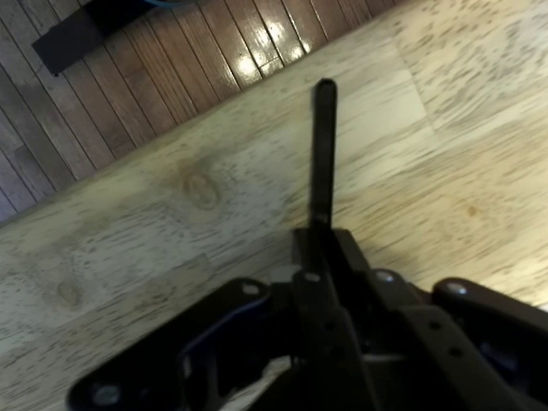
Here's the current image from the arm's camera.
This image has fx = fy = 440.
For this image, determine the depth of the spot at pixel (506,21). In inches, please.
~6.3 inches
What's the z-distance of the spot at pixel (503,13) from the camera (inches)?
~6.2 inches
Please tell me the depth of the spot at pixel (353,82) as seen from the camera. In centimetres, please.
~16.1 centimetres
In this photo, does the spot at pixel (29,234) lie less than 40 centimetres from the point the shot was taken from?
yes
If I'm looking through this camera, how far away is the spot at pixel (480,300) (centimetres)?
~11.8 centimetres
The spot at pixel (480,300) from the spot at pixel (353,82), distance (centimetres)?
~8.5 centimetres
